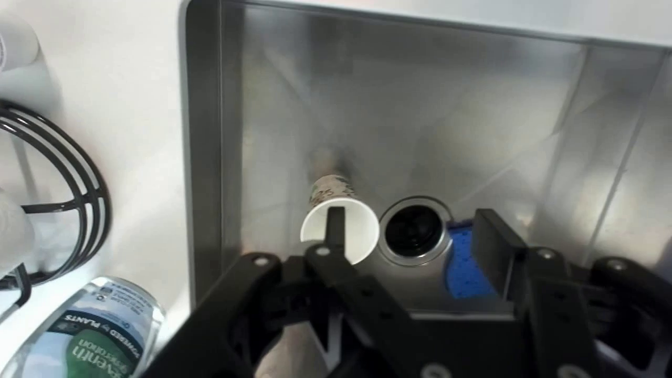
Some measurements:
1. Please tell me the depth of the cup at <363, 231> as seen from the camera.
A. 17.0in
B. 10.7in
A
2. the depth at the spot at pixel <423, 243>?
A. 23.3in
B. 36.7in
A
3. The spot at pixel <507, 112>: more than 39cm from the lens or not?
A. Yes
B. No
A
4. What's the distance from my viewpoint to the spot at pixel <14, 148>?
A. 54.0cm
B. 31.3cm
B
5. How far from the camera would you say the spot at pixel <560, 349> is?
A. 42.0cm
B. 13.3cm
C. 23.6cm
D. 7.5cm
D
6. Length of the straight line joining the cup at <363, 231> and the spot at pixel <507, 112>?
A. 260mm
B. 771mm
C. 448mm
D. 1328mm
A
